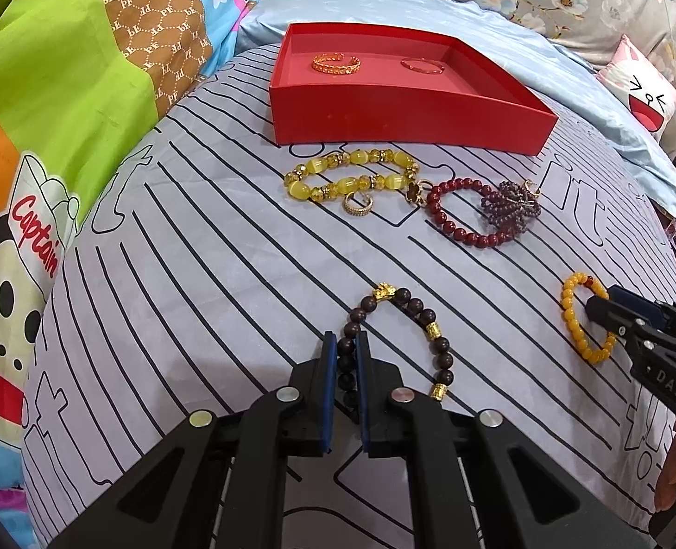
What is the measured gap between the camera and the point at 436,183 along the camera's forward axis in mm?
181

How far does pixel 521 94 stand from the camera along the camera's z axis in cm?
20.2

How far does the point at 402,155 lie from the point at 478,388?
0.507 ft

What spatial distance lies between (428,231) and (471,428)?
0.388ft

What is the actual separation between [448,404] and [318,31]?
0.42 metres

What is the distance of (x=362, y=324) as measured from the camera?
0.441ft

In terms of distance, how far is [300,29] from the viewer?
269 millimetres

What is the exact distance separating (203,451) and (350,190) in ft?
0.51

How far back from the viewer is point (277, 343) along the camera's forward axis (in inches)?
5.05

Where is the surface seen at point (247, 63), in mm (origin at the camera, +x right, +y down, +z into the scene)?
(-122, -277, 287)

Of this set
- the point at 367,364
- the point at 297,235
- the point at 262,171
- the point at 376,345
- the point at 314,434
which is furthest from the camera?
the point at 262,171

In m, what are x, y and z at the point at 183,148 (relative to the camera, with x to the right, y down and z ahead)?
(-0.127, -0.101, 0.191)

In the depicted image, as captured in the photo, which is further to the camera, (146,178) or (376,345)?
(146,178)

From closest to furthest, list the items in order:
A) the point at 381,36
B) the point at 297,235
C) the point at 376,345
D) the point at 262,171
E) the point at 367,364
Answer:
the point at 367,364 < the point at 376,345 < the point at 297,235 < the point at 262,171 < the point at 381,36

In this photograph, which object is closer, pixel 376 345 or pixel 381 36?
pixel 376 345

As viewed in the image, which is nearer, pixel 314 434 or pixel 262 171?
pixel 314 434

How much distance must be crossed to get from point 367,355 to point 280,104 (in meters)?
0.16

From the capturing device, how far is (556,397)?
0.373 feet

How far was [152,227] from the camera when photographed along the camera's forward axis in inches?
6.04

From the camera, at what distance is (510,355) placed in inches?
4.98

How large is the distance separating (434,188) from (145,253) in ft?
0.61

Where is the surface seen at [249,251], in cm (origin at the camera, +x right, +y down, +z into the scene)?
(-4.8, -1.2, 15.0)

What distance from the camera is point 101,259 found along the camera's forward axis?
141 mm
